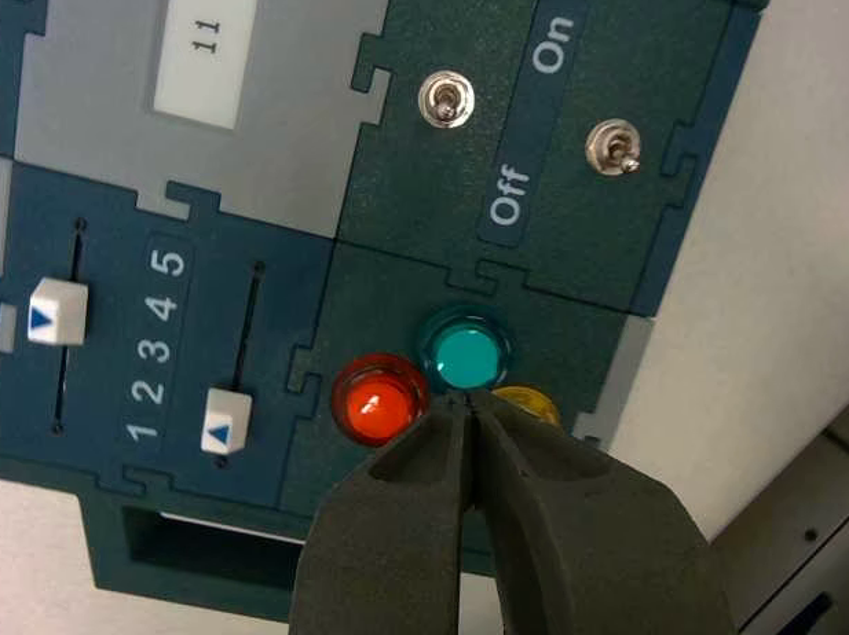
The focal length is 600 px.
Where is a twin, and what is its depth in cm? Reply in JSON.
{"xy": [615, 146], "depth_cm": 18.7}
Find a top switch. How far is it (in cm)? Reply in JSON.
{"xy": [449, 102], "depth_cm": 18.3}
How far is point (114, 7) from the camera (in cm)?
17.3
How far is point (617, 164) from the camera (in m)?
0.189
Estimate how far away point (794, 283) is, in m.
0.295
